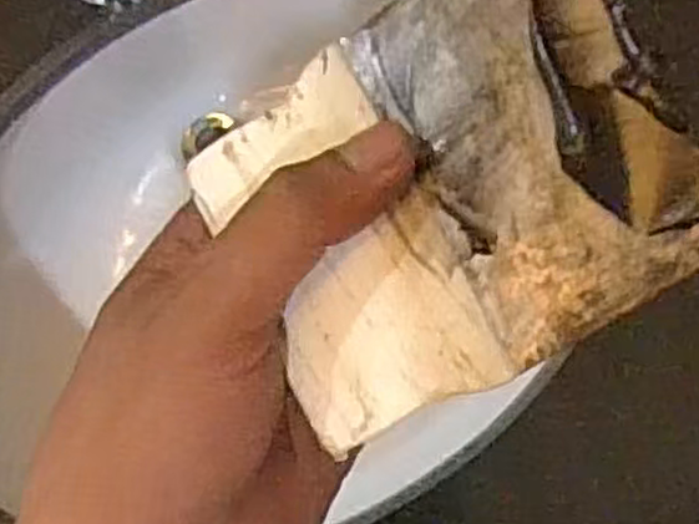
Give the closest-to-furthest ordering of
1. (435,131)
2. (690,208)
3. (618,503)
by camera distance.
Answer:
(690,208) < (435,131) < (618,503)

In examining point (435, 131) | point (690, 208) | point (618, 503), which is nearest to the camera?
point (690, 208)

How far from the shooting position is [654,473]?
53.7 cm

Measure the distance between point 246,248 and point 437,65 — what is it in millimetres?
60

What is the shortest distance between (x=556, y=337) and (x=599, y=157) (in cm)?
4.0

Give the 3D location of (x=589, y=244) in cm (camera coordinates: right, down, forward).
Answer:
(5.2, -0.4, 19.3)

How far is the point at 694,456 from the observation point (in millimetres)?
533

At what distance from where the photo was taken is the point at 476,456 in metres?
0.535

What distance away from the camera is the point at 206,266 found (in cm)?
19.6

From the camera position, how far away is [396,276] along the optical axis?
0.207 metres

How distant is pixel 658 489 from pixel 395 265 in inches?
15.61

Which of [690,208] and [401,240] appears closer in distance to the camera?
[690,208]

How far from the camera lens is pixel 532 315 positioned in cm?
19.6

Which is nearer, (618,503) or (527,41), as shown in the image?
(527,41)

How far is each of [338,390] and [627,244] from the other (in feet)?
0.237

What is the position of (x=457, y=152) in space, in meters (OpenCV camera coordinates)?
(0.025, -0.025, 0.205)

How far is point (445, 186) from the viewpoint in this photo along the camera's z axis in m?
0.206

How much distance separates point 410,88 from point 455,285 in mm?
47

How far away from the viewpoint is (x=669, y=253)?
0.187 metres

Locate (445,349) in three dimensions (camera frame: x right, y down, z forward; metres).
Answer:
(0.022, 0.019, 0.202)

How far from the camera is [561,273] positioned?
19.5 cm

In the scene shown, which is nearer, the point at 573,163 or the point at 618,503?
the point at 573,163

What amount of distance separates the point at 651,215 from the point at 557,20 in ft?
0.158
